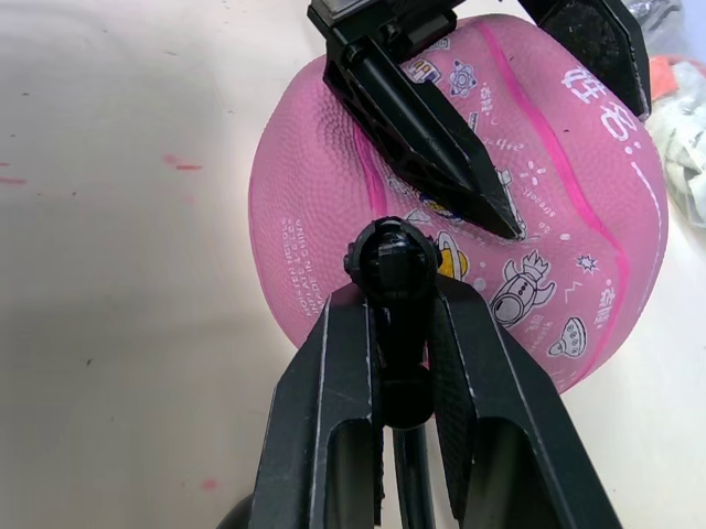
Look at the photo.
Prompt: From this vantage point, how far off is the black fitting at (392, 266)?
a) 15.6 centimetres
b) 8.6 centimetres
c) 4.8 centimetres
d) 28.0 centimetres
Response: b) 8.6 centimetres

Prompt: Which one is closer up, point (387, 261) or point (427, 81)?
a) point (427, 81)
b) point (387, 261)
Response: b) point (387, 261)

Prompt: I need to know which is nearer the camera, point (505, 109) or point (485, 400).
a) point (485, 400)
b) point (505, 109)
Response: a) point (485, 400)

